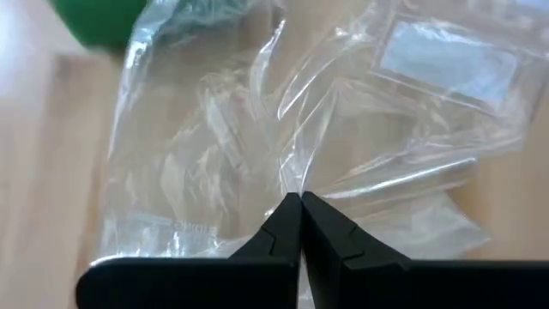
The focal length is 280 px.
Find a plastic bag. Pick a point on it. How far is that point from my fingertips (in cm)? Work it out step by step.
Where the fingertips would meet: at (302, 205), depth ≈ 11.0 cm
Plastic bag: at (280, 102), depth ≈ 19.7 cm
Ahead = object depth − fingertip depth = 19.7 − 11.0 = 8.7 cm
Right of the fingertips ≈ -0.7 cm
Down from the fingertips ≈ -5.7 cm
Total distance = √(ahead² + right² + down²) = √(8.7² + (-0.7)² + (-5.7)²) = 10.4 cm
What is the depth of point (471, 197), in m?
0.19
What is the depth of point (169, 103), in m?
0.20
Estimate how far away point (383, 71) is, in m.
0.20
